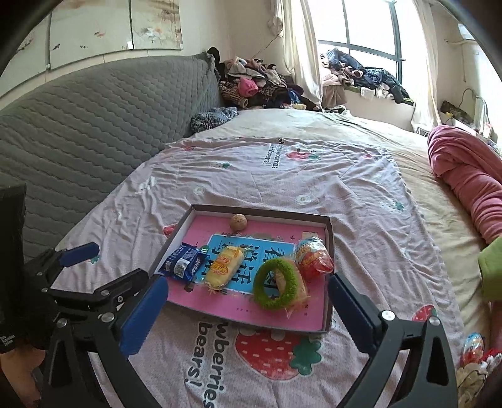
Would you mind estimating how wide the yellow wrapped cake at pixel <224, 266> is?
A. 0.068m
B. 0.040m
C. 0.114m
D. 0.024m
B
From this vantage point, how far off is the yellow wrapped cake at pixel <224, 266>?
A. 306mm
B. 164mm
A
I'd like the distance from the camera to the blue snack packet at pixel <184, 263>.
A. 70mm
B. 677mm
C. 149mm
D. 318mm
D
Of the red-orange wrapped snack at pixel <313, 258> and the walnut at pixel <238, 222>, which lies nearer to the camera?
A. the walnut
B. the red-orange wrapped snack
B
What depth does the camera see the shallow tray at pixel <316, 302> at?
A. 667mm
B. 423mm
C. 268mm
C
